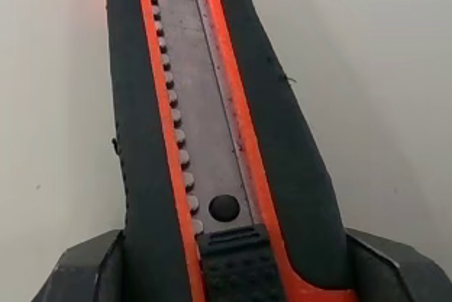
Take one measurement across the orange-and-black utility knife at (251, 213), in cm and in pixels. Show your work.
Actual size: about 3.4 cm
Endpoints: (126, 216), (338, 211)
Size in the image = sqrt((338 - 126)^2 + (216 - 211)^2) = 212 px
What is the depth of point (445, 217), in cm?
10.2
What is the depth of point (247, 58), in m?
0.108
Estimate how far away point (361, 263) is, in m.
0.086
